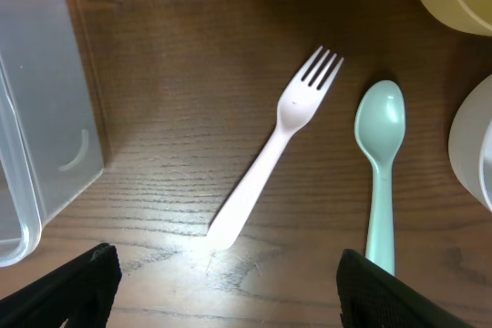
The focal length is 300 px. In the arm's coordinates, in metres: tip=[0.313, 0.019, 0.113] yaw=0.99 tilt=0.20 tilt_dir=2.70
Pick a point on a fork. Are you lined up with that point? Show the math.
Fork: at (309, 86)
Going straight down, the gripper lands at: (229, 171)
Gap right in the picture ≈ 0.053 m
Gap up in the picture ≈ 0.062 m
Picture right, in the arm's axes = (cos(yaw), sin(yaw)) = (cos(0.99), sin(0.99)) = (0.549, 0.836)
Picture up, in the arm's axes = (-sin(yaw), cos(yaw)) = (-0.836, 0.549)
Move = gap right · picture right + gap up · picture up = 0.053 · (0.549, 0.836) + 0.062 · (-0.836, 0.549) = (-0.023, 0.078) m
Goal = tip + move = (0.313, 0.019) + (-0.023, 0.078) = (0.290, 0.097) m
Length of the move = √((-0.023)² + 0.078²) = 0.081 m
Lined up (within 0.02 m)? 0.081 ≥ 0.02, so no
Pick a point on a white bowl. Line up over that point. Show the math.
White bowl: at (483, 147)
Going straight down, the gripper lands at: (229, 171)
Gap right in the picture ≈ 0.140 m
Gap up in the picture ≈ 0.029 m
Picture right, in the arm's axes = (cos(yaw), sin(yaw)) = (cos(0.99), sin(0.99)) = (0.549, 0.836)
Picture up, in the arm's axes = (-sin(yaw), cos(yaw)) = (-0.836, 0.549)
Move = gap right · picture right + gap up · picture up = 0.140 · (0.549, 0.836) + 0.029 · (-0.836, 0.549) = (0.053, 0.133) m
Goal = tip + move = (0.313, 0.019) + (0.053, 0.133) = (0.366, 0.152) m
Length of the move = √(0.053² + 0.133²) = 0.143 m
Lined up already (within 0.02 m)? 0.143 ≥ 0.02, so no
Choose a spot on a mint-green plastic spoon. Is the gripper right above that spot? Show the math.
Mint-green plastic spoon: at (379, 123)
Going straight down, the gripper lands at: (229, 171)
Gap right in the picture ≈ 0.100 m
Gap up in the picture ≈ 0.038 m
Picture right, in the arm's axes = (cos(yaw), sin(yaw)) = (cos(0.99), sin(0.99)) = (0.549, 0.836)
Picture up, in the arm's axes = (-sin(yaw), cos(yaw)) = (-0.836, 0.549)
Move = gap right · picture right + gap up · picture up = 0.100 · (0.549, 0.836) + 0.038 · (-0.836, 0.549) = (0.023, 0.104) m
Goal = tip + move = (0.313, 0.019) + (0.023, 0.104) = (0.336, 0.123) m
Length of the move = √(0.023² + 0.104²) = 0.107 m
Lined up (within 0.02 m)? 0.107 ≥ 0.02, so no
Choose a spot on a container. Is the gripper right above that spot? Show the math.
Container: at (1, 208)
Going straight down, the gripper lands at: (229, 171)
Gap right in the picture ≈ -0.183 m
Gap up in the picture ≈ -0.034 m
Picture right, in the arm's axes = (cos(yaw), sin(yaw)) = (cos(0.99), sin(0.99)) = (0.549, 0.836)
Picture up, in the arm's axes = (-sin(yaw), cos(yaw)) = (-0.836, 0.549)
Move = gap right · picture right + gap up · picture up = -0.183 · (0.549, 0.836) + (-0.034) · (-0.836, 0.549) = (-0.072, -0.172) m
Goal = tip + move = (0.313, 0.019) + (-0.072, -0.172) = (0.241, -0.153) m
Length of the move = √((-0.072)² + (-0.172)²) = 0.186 m
Lined up (within 0.02 m)? 0.186 ≥ 0.02, so no
